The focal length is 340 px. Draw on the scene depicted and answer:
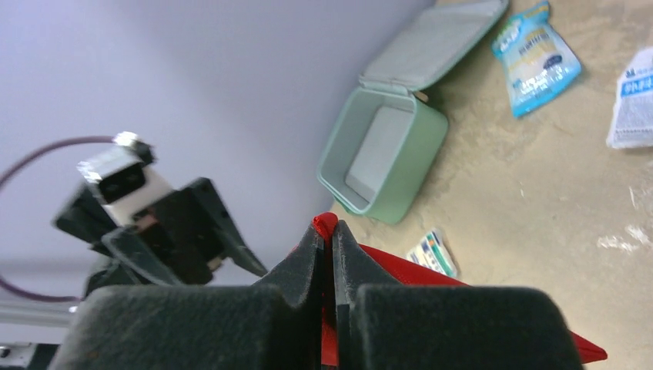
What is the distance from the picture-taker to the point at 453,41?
563 millimetres

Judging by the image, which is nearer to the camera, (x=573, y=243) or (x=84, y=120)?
(x=573, y=243)

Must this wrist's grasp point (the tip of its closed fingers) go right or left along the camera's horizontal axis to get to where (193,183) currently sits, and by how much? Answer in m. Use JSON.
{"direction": "left", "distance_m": 0.137}

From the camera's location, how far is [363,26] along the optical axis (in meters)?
0.732

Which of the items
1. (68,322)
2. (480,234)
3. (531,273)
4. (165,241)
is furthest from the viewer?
(68,322)

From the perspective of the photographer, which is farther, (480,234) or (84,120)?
(84,120)

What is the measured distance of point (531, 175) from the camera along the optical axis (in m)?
0.433

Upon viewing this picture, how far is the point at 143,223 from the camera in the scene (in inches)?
12.29

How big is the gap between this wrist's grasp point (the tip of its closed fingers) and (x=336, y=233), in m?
0.029

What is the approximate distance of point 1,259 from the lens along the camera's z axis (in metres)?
0.676

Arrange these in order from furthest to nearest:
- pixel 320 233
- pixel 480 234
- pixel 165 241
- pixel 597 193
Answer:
pixel 480 234
pixel 597 193
pixel 165 241
pixel 320 233

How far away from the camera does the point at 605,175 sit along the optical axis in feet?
1.185

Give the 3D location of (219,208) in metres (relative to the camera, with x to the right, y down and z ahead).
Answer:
(-0.113, 0.018, 0.334)

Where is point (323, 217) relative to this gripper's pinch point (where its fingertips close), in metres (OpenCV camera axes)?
(-0.002, -0.004, -0.012)

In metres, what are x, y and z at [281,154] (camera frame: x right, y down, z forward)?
(-0.121, -0.085, 0.788)

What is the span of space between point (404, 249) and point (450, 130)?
8.70 inches

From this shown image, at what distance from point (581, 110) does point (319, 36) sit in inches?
20.01

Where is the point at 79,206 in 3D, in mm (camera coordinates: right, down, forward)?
(-256, 17, 335)

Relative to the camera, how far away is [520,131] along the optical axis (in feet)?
1.522

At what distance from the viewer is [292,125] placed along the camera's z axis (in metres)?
0.768

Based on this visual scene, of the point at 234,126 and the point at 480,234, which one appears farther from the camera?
the point at 234,126

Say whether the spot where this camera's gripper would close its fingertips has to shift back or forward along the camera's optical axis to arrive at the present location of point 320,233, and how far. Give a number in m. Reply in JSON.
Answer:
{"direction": "back", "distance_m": 0.029}

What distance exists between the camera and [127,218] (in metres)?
0.305

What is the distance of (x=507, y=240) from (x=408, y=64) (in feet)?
1.172

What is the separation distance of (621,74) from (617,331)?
0.922 ft

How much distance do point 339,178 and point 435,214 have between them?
0.297 m

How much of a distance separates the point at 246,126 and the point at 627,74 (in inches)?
24.95
